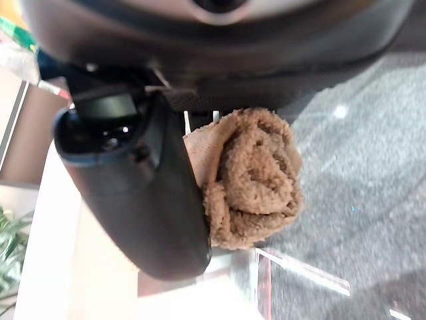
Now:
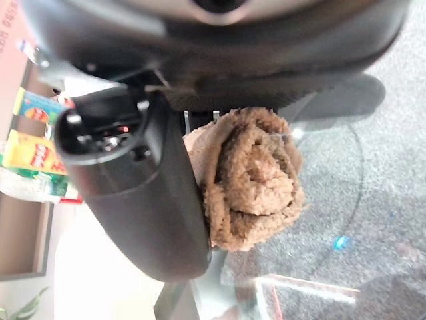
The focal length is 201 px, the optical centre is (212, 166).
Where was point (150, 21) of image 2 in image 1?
moved
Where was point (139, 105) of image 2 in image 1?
moved
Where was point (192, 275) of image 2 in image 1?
on the gripper
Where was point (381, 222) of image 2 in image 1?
out of view
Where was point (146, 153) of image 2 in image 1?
moved
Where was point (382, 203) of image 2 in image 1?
out of view
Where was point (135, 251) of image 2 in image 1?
on the gripper
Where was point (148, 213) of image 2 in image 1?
on the gripper
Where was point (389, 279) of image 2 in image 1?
out of view
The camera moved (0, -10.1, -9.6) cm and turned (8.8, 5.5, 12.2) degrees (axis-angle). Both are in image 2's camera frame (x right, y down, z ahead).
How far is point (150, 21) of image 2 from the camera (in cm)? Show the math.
Same point in image 1: it moved, so can't triangulate
Estimated depth ≈ 4.4 cm
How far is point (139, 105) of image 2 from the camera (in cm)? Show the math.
Same point in image 1: it moved, so can't triangulate
Estimated depth ≈ 6.0 cm
